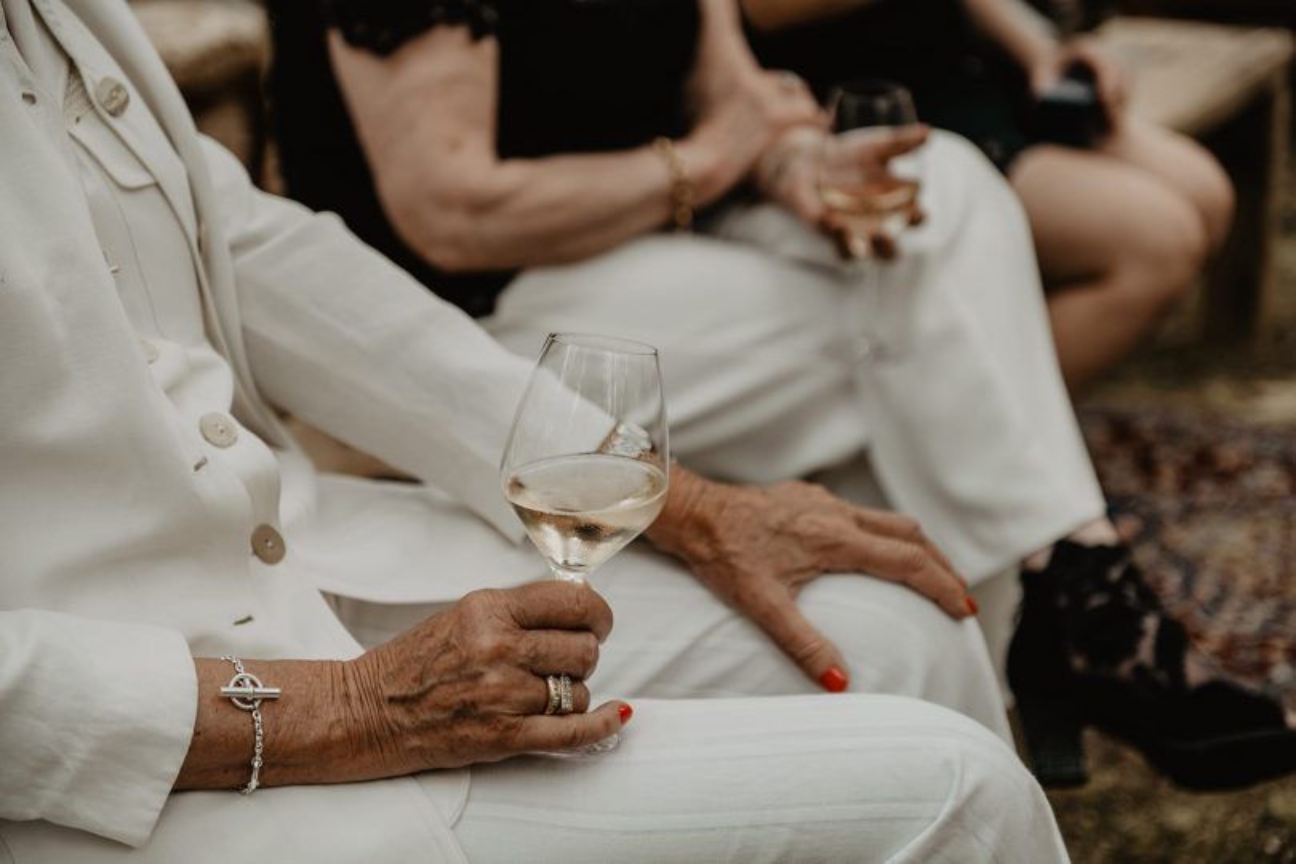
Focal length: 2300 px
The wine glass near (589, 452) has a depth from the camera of 114 cm.
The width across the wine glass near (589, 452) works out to 8 cm.
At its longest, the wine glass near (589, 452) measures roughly 20 cm.
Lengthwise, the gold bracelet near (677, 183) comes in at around 7 cm.
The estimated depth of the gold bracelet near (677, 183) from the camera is 161 cm.
